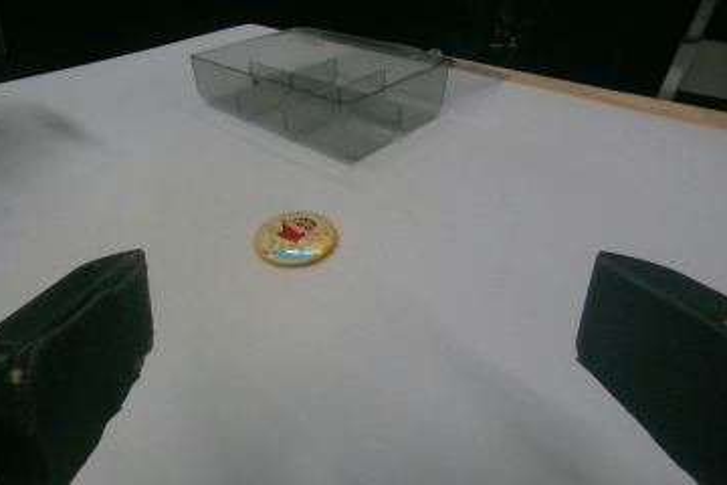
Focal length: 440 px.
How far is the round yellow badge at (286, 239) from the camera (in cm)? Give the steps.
Actual size ≈ 4.4 cm
Opposite edges: (255, 239), (336, 239)
Apparent size = 336 - 255 = 81 px
Distance = focal length * actual size / apparent size = 440 * 4.4 / 81 = 23.9 cm
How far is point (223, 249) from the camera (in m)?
0.24
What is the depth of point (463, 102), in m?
0.39
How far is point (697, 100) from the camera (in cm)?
135.8
